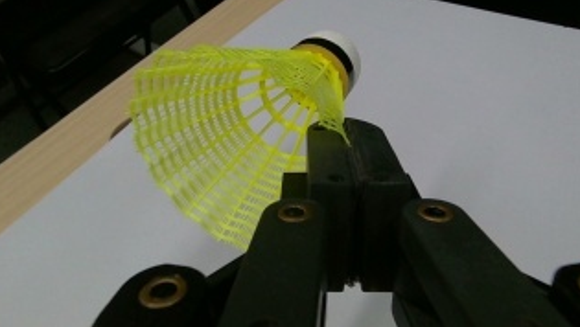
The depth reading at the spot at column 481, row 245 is 6.3 cm.
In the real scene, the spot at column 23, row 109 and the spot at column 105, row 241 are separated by 156.5 cm, point to point.
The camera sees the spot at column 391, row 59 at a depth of 32.0 cm.
